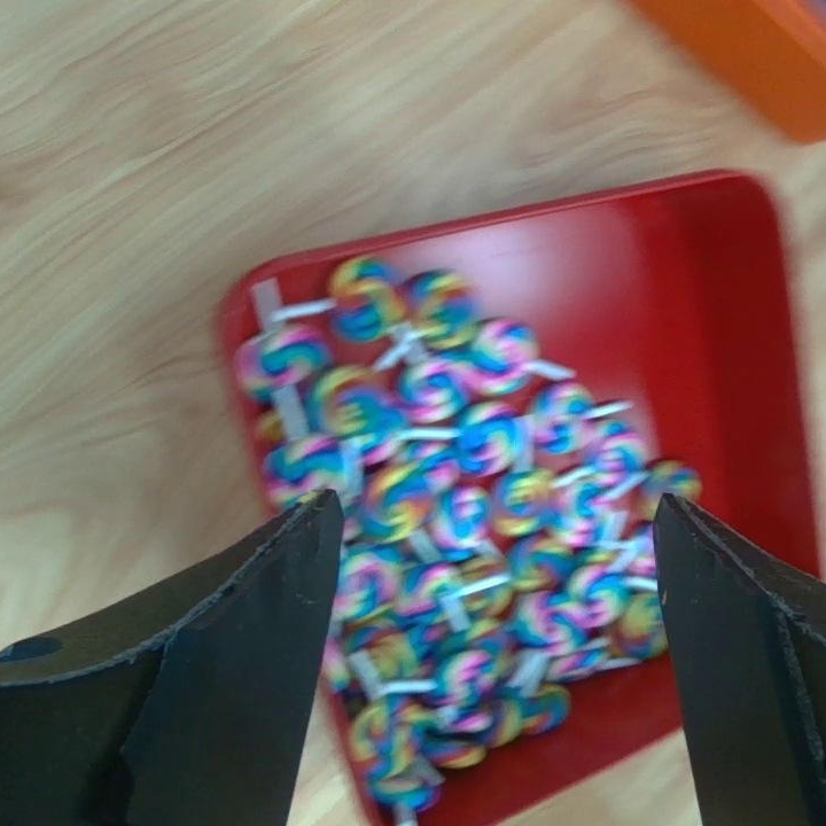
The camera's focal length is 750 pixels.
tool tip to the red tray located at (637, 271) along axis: 152 mm
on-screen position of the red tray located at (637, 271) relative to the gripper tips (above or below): above
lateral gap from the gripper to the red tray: 52 mm to the right
